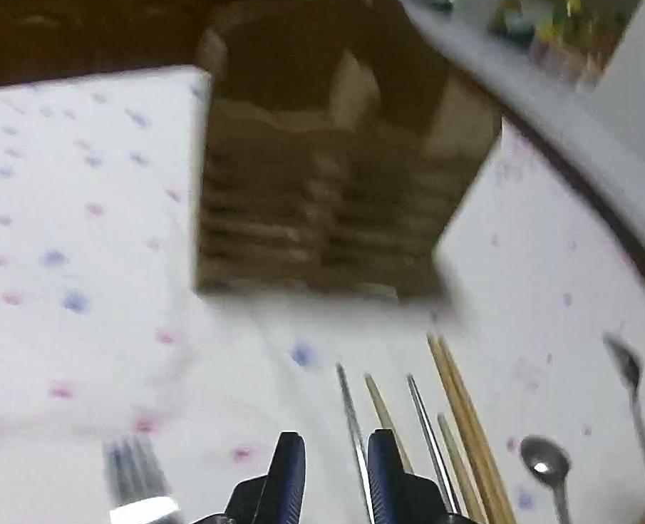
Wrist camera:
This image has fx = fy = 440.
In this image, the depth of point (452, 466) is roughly 8 in.
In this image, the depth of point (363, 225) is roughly 9 in.
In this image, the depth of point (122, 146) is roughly 13 in.
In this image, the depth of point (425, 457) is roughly 8 in.
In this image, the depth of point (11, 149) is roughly 12 in.
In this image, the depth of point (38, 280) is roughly 9 in.
